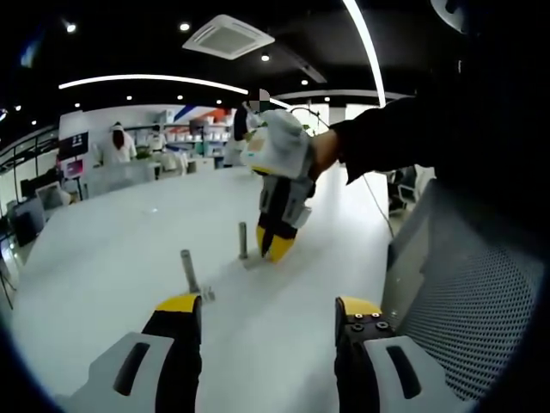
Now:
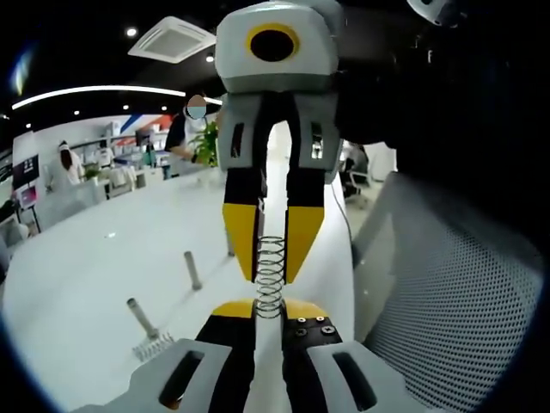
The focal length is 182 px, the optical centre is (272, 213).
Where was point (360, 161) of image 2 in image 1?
[409, 174]
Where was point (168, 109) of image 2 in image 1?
[222, 103]
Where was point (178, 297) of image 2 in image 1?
[224, 263]
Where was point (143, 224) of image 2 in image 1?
[195, 203]
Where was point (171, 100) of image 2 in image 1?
[226, 94]
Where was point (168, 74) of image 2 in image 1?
[223, 69]
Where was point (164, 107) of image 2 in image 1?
[219, 101]
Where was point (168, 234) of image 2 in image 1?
[220, 213]
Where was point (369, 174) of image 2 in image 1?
[416, 188]
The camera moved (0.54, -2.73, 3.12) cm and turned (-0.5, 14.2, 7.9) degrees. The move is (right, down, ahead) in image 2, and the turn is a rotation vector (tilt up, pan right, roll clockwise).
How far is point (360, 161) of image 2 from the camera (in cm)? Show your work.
Match in image 1: (409, 174)
Lens distortion: too large to triangulate
Depth by eye ≈ 273.3 cm
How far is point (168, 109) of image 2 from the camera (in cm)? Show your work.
Match in image 1: (222, 103)
Lens distortion: too large to triangulate
Depth by eye ≈ 394.1 cm
